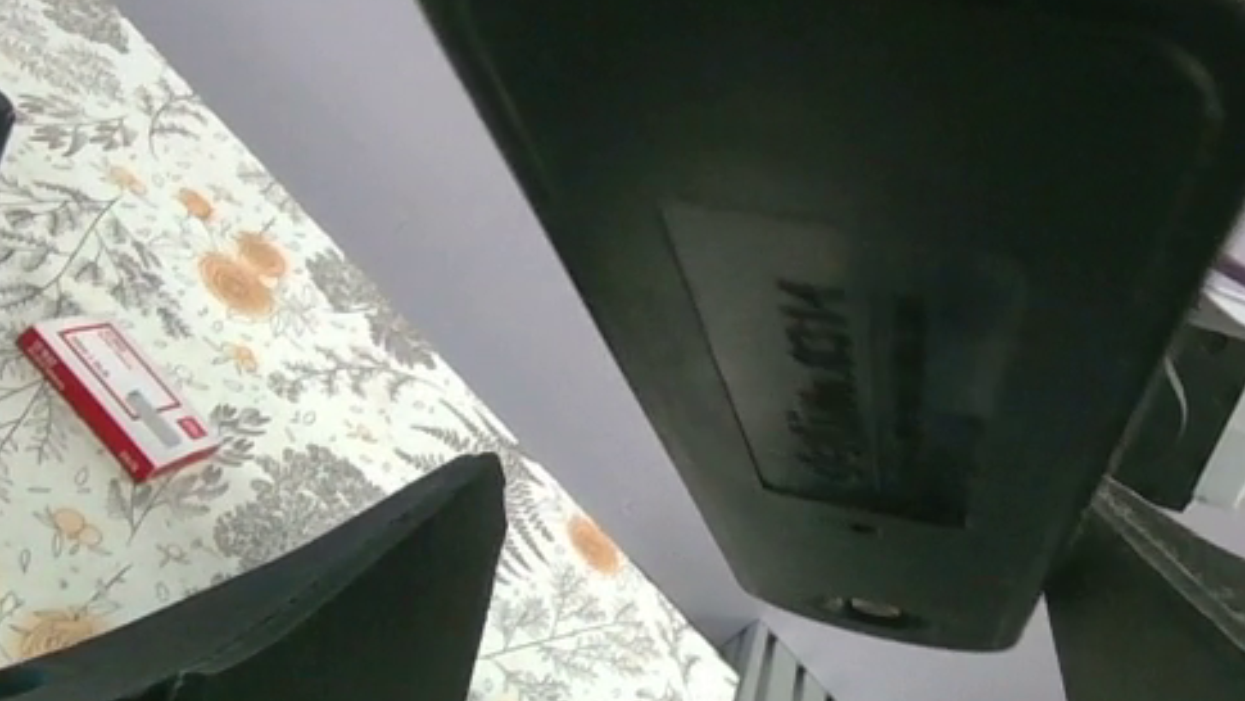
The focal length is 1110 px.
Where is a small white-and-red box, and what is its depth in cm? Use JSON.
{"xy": [160, 437], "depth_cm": 40.6}
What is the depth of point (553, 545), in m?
0.61
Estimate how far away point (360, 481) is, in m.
0.51
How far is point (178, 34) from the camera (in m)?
0.69
